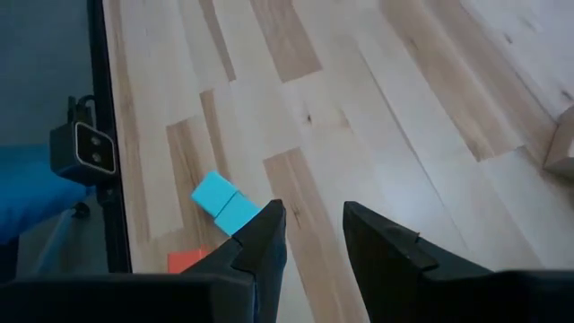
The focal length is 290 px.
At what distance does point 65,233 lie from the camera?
3.960 feet

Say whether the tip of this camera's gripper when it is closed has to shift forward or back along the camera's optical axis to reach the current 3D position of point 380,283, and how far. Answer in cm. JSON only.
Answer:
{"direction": "back", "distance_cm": 3.5}

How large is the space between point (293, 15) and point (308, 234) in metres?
0.253

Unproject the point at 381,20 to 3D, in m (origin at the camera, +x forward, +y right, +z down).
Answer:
(0.321, 0.101, -0.159)

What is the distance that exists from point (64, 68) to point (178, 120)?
1799 millimetres

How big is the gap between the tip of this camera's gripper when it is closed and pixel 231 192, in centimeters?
14.3

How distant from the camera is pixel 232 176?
0.278 metres

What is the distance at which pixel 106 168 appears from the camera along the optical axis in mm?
273

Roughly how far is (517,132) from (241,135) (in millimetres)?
253

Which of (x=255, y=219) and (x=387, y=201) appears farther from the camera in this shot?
(x=387, y=201)

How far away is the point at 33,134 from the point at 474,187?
1.921 m

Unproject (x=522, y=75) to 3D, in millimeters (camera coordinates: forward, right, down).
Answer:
(274, 221, -83)

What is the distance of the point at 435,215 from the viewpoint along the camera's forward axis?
9.44 inches

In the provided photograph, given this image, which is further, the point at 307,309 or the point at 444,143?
the point at 444,143

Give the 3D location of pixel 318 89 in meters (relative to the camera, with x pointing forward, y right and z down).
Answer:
(0.300, 0.029, -0.076)

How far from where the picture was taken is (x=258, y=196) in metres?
0.267

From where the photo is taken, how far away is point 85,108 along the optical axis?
0.301 metres

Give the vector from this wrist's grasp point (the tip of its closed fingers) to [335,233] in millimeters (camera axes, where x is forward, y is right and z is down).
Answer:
(137, 28, 41)

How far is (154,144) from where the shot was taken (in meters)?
0.304

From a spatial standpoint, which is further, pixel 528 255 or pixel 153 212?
pixel 153 212

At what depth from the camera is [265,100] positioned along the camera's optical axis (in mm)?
305

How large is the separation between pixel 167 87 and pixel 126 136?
71 millimetres

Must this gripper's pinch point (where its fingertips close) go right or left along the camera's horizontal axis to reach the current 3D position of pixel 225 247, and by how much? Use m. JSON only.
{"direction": "left", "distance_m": 0.026}

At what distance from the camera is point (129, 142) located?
310 millimetres

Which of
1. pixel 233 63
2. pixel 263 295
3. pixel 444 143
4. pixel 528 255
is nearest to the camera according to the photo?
pixel 263 295

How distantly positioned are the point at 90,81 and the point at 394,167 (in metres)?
0.366

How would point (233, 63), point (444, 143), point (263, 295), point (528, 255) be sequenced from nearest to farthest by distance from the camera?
point (263, 295)
point (528, 255)
point (444, 143)
point (233, 63)
